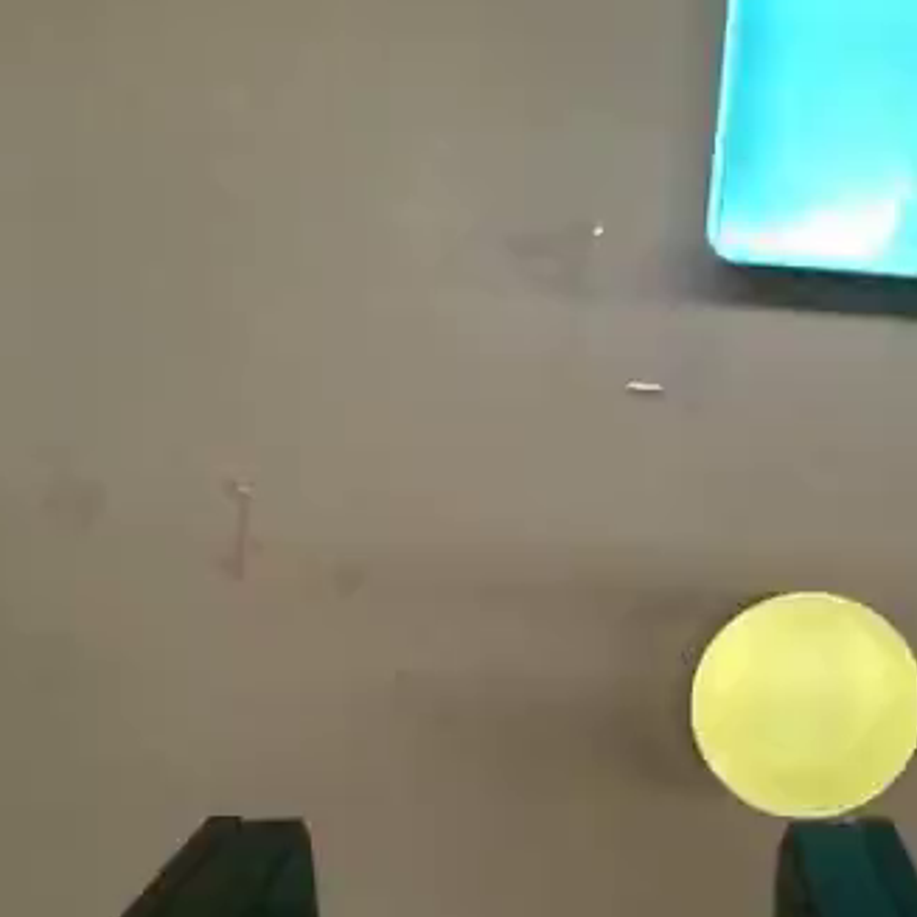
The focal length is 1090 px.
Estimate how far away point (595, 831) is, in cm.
61.3
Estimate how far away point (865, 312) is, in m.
0.58
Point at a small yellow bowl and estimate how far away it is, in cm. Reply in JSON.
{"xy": [811, 688], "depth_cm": 57.9}
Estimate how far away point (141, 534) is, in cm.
60.1
